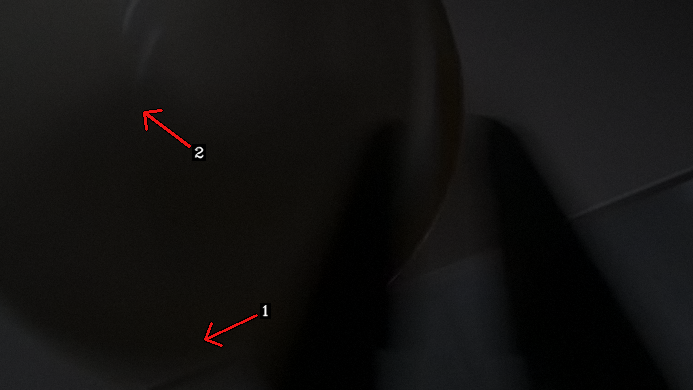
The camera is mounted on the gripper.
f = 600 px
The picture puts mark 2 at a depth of 0.176m.
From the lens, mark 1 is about 0.160m away.
